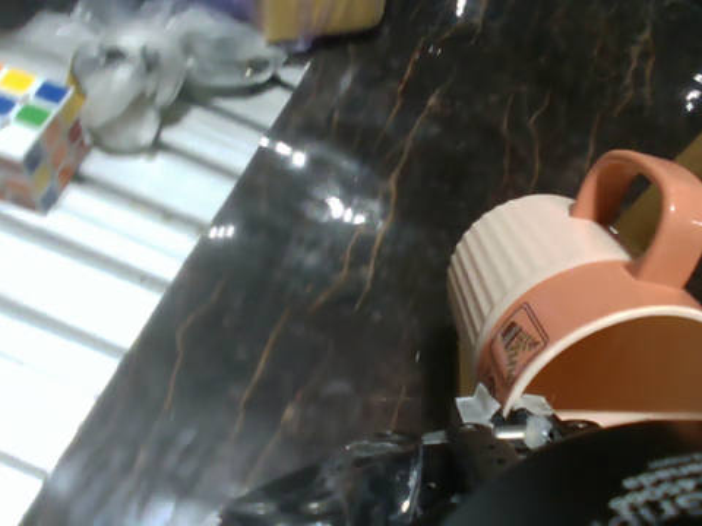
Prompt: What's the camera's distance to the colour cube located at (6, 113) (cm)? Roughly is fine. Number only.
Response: 35

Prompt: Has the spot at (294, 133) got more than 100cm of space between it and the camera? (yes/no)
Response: No.

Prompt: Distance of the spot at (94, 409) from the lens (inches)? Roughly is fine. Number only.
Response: 13

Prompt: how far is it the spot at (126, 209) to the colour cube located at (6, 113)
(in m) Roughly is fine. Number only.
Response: 0.08

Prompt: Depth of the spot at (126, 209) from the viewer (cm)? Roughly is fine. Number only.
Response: 39

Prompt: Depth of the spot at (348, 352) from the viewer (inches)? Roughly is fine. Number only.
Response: 15

